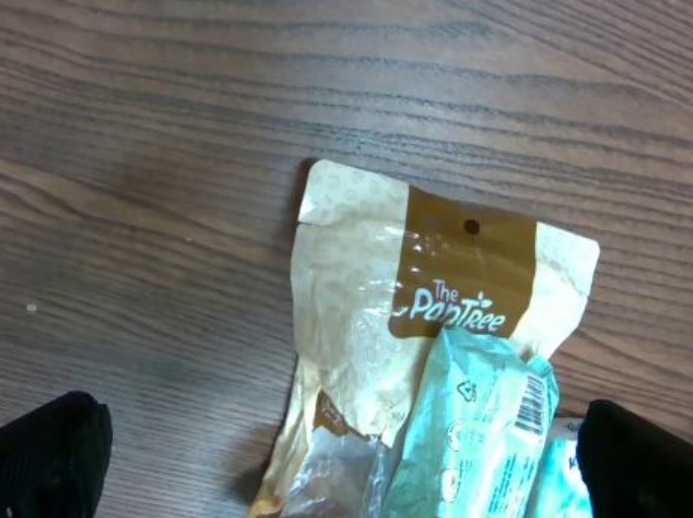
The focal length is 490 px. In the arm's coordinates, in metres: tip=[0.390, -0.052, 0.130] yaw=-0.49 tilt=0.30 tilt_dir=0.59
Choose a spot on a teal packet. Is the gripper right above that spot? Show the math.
Teal packet: pixel (483, 410)
Where the gripper would land: (299, 282)
Gap right in the image ≈ 0.074 m
Gap up in the image ≈ -0.051 m
Image right, in the arm's axes = (cos(yaw), sin(yaw)) = (cos(-0.49), sin(-0.49)) = (0.882, -0.471)
Image up, in the arm's axes = (-sin(yaw), cos(yaw)) = (0.471, 0.882)
Move = gap right × image right + gap up × image up = 0.074 × (0.882, -0.471) + (-0.051) × (0.471, 0.882) = (0.041, -0.080) m
New position = tip + move = (0.390, -0.052) + (0.041, -0.080) = (0.431, -0.132) m
Distance to move = √(0.041² + (-0.080)²) = 0.090 m
Lined up (within 0.02 m)? 0.090 ≥ 0.02, so no
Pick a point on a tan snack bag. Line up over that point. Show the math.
Tan snack bag: pixel (417, 263)
Where the gripper would land: (299, 282)
Gap right in the image ≈ 0.048 m
Gap up in the image ≈ 0.008 m
Image right, in the arm's axes = (cos(yaw), sin(yaw)) = (cos(-0.49), sin(-0.49)) = (0.882, -0.471)
Image up, in the arm's axes = (-sin(yaw), cos(yaw)) = (0.471, 0.882)
Move = gap right × image right + gap up × image up = 0.048 × (0.882, -0.471) + 0.008 × (0.471, 0.882) = (0.046, -0.016) m
New position = tip + move = (0.390, -0.052) + (0.046, -0.016) = (0.436, -0.068) m
Distance to move = √(0.046² + (-0.016)²) = 0.049 m
Lined up before moving (within 0.02 m)? 0.049 ≥ 0.02, so no
